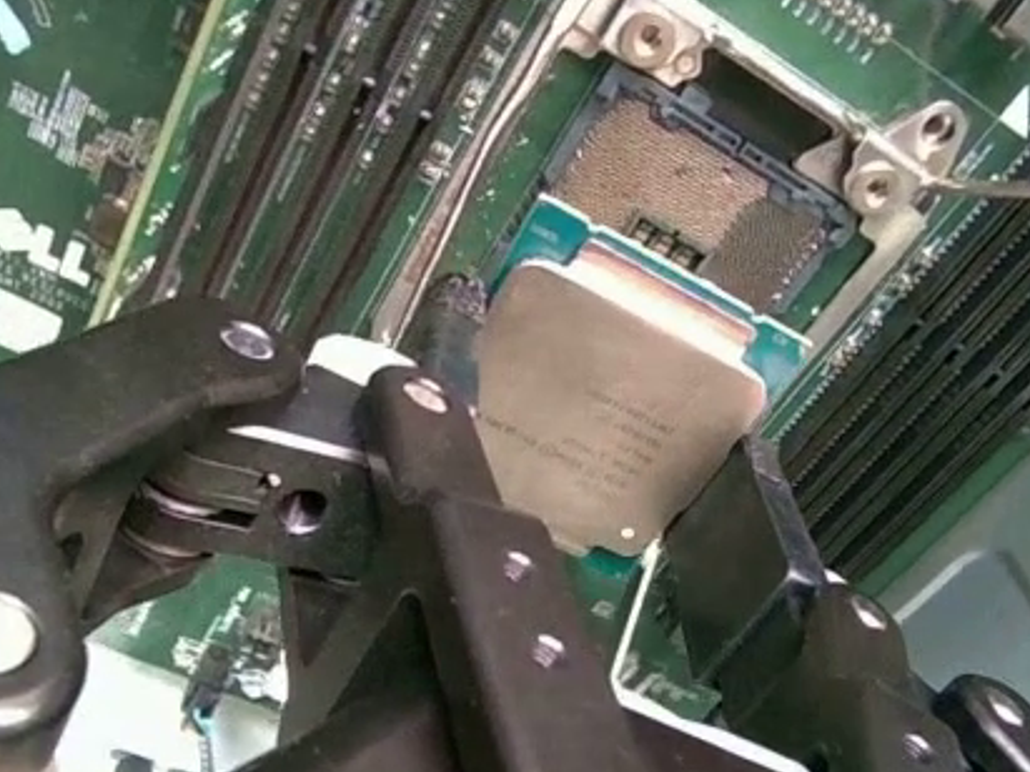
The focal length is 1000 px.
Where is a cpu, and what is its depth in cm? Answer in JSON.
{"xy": [622, 379], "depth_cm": 14.5}
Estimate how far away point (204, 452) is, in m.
0.099
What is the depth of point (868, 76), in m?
0.160
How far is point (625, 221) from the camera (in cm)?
17.2
